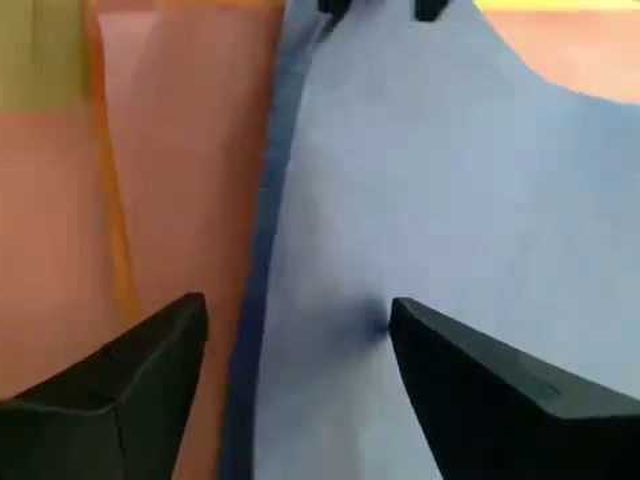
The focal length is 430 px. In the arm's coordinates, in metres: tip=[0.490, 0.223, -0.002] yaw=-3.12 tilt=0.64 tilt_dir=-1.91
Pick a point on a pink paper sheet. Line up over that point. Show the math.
Pink paper sheet: pixel (2, 167)
Where the gripper would land: (294, 316)
Gap right in the picture ~ -0.073 m
Gap up in the picture ~ 0.033 m
Picture right, in the arm's axes = (cos(yaw), sin(yaw)) = (cos(-3.12), sin(-3.12)) = (-1.000, -0.022)
Picture up, in the arm's axes = (-sin(yaw), cos(yaw)) = (0.022, -1.000)
Move = gap right * picture right + gap up * picture up = -0.073 * (-1.000, -0.022) + 0.033 * (0.022, -1.000) = (0.074, -0.031) m
Target = tip + move = (0.490, 0.223) + (0.074, -0.031) = (0.564, 0.192) m
Distance to move = sqrt(0.074**2 + (-0.031)**2) = 0.080 m
Lined up already (within 0.02 m)? 0.080 >= 0.02, so no
